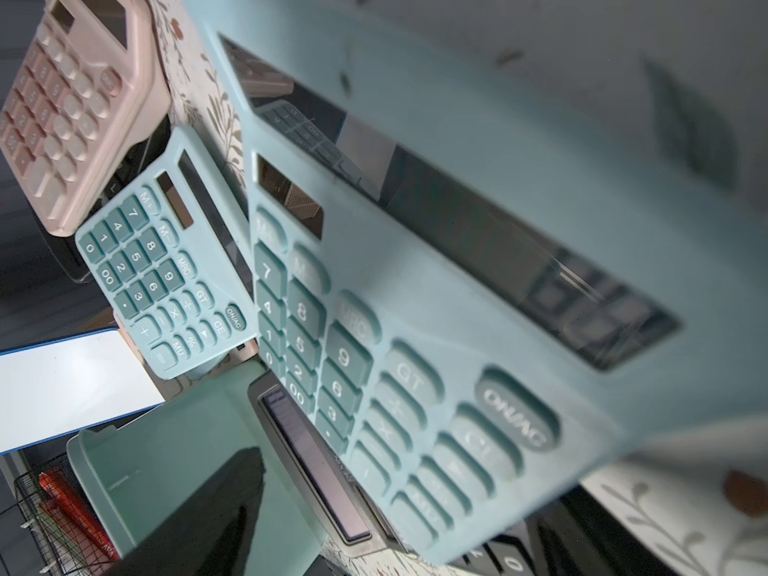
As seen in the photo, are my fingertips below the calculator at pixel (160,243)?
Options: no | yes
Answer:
yes
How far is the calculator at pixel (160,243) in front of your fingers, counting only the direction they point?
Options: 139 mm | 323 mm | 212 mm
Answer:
139 mm
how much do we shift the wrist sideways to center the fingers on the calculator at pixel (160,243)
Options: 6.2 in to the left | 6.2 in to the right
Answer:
6.2 in to the left
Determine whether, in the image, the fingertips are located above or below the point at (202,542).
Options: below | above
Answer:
above
